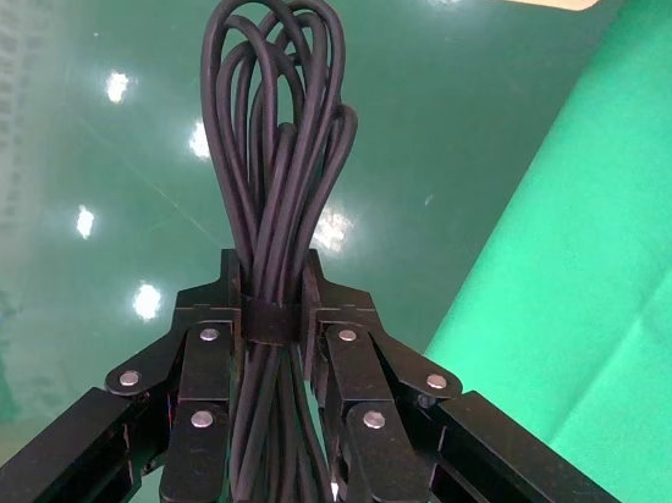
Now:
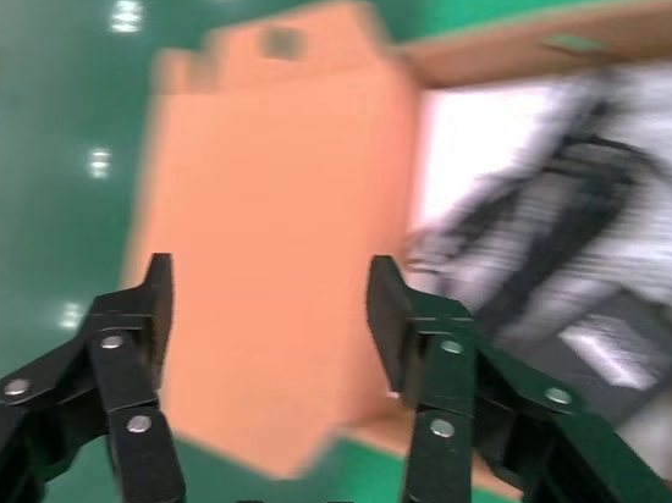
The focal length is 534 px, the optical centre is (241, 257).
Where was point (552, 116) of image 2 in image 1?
out of view
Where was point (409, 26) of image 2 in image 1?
out of view
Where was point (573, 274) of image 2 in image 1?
out of view
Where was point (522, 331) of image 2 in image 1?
out of view
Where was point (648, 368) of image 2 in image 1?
out of view
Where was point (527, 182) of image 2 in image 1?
out of view
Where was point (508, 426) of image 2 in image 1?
on the gripper
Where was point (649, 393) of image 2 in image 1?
out of view
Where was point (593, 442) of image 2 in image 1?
on the gripper
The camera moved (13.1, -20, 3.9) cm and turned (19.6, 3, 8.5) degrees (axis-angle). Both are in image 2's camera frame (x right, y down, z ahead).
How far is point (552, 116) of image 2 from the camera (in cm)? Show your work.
In image 1: out of view, so can't triangulate
Depth ≈ 30.8 cm
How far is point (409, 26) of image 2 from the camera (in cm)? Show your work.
In image 1: out of view, so can't triangulate
Depth ≈ 38.5 cm
